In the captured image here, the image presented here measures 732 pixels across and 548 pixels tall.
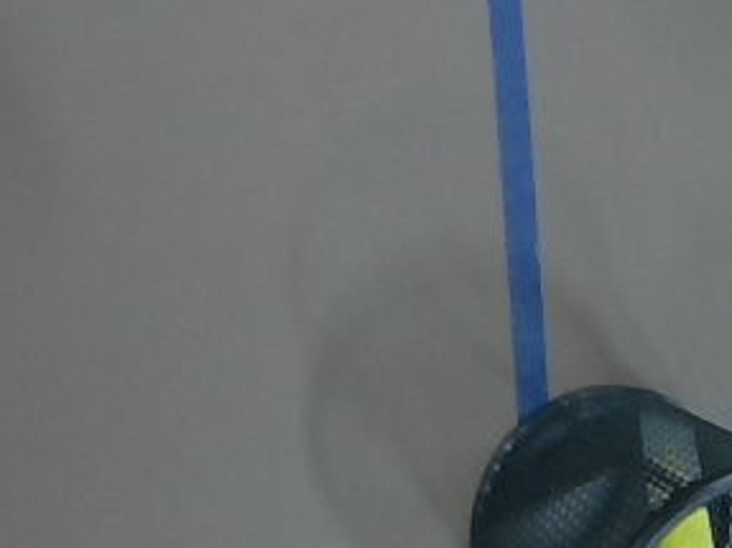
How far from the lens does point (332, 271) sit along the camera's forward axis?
12.62 inches

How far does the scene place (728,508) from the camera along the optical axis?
34.7 centimetres

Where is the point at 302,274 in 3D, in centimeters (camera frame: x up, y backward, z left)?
(0.0, -31.9, 1.7)

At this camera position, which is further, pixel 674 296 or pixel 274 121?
pixel 674 296

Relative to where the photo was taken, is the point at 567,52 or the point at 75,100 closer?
the point at 75,100

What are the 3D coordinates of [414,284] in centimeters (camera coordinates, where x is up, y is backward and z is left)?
(-0.3, -32.5, -1.3)

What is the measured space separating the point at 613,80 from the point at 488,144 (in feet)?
0.134

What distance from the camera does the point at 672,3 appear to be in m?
0.329

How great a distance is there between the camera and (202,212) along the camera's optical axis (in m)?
0.312

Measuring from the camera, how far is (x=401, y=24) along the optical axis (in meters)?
0.315

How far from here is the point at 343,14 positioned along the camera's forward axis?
0.312 meters

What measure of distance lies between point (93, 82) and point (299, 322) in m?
0.082

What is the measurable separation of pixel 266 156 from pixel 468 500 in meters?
0.112

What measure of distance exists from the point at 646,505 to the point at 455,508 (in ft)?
0.278

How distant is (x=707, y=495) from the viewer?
24.0 cm

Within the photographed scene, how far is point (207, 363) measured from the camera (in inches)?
12.49

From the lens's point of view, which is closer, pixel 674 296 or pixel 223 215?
pixel 223 215

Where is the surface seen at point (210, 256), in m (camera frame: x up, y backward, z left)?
(0.005, -0.314, 0.041)

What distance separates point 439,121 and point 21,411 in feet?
0.434

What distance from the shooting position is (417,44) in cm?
31.7
